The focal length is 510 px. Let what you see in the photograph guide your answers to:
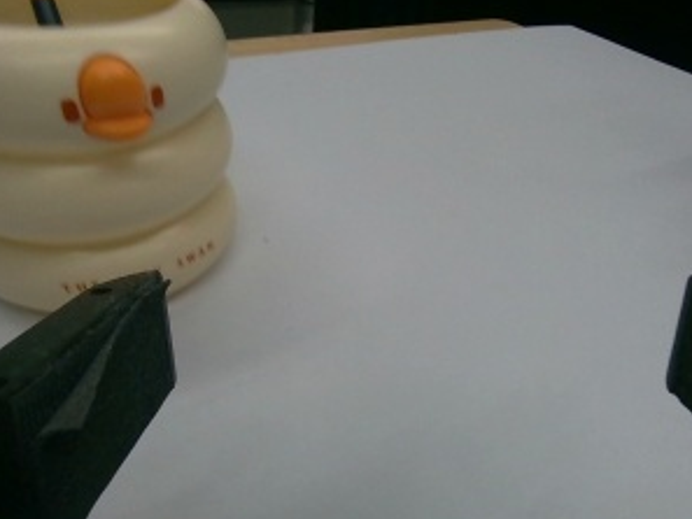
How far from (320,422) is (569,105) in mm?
354

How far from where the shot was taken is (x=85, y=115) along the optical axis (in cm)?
13.6

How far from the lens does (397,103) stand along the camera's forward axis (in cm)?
36.9

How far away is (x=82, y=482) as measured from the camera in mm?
66

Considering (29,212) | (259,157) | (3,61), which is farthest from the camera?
(259,157)

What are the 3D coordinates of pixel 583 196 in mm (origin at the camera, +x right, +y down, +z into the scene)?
(142, -37, 294)

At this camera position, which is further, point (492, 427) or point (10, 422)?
point (492, 427)

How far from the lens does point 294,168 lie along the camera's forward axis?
0.931ft

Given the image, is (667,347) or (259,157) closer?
(667,347)

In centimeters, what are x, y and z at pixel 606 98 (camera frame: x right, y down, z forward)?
(22.7, -14.0, 42.9)

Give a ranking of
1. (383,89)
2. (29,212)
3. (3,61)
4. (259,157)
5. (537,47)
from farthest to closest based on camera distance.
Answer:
(537,47)
(383,89)
(259,157)
(29,212)
(3,61)

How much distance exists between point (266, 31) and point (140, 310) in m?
1.830

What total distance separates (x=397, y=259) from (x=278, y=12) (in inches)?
67.12

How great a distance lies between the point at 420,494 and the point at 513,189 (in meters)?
0.197

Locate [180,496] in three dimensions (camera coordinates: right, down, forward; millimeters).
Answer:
(-46, 66, 141)

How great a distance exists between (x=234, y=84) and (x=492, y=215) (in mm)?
210

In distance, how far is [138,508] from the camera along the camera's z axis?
0.138 m

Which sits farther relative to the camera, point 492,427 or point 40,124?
point 492,427

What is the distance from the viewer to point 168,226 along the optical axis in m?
0.180

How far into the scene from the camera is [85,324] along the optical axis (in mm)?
71

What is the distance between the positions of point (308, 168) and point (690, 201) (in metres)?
0.236

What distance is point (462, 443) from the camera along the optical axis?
16.2 centimetres

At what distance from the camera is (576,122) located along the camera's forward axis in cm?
38.0
